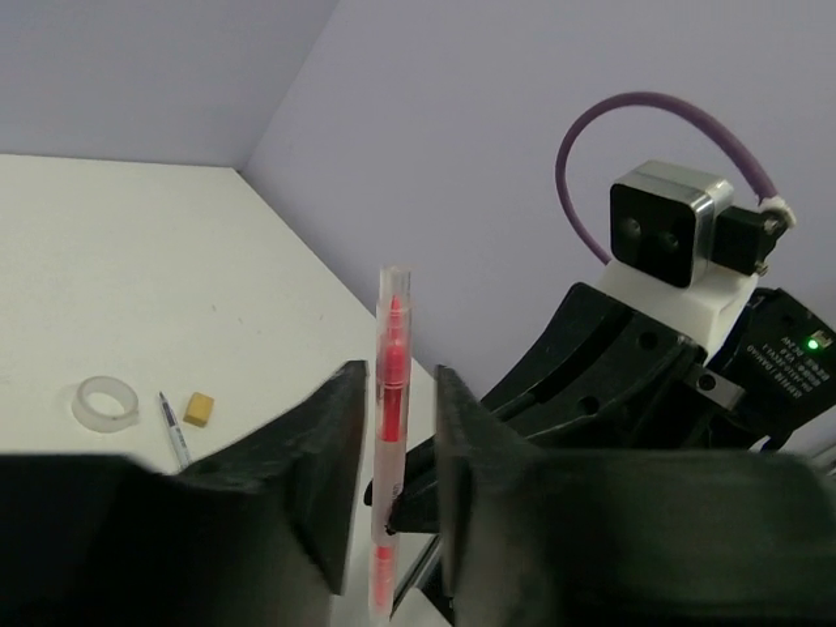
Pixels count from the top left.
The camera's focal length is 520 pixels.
**Question:** Tell me which way, left or right, the TCP should go for the small yellowish block.
[a] left [b] right
**Answer:** a

**Question:** Tell me the gap between the fingertips and the pen at pixel (x=389, y=349). (in cm) A rough figure will do.
**Answer:** 1 cm

**Question:** How far ahead, along the approach direction, is the small yellowish block from the gripper fingers?
[a] 27 cm [b] 19 cm
**Answer:** b

